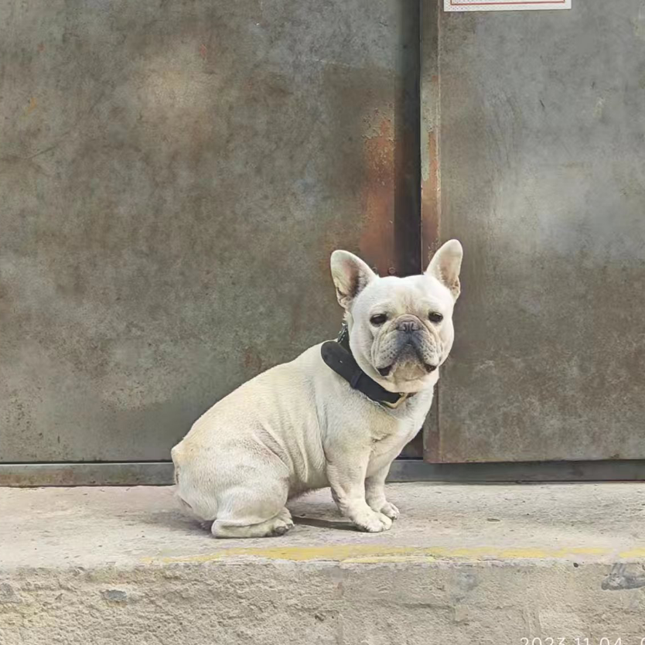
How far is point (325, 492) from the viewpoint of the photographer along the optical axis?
452 cm

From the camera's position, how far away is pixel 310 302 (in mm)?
4703

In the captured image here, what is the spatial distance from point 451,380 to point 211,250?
4.14ft

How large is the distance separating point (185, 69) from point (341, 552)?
2.43 m

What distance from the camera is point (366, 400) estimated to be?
3.63m

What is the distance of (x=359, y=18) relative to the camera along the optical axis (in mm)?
4627

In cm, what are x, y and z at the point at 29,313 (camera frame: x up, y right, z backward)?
(4, -138, -472)

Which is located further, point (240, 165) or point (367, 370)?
point (240, 165)

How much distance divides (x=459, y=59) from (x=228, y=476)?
2.18 metres

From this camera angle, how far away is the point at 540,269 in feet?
15.0

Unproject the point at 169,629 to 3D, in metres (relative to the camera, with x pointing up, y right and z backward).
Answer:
(-1.01, -0.50, -3.30)

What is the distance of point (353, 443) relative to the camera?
3.60 meters

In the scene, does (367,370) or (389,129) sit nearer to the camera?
(367,370)

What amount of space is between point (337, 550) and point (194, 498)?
2.01 ft

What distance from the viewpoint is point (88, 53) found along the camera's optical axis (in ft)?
15.3

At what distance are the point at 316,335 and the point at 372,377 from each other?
1.14 m

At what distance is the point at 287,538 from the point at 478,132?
2070mm

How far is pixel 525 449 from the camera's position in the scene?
4.61 meters

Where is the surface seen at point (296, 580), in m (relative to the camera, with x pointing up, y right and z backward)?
(-0.84, -0.08, -3.28)

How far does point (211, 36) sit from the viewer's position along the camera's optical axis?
4.65 m
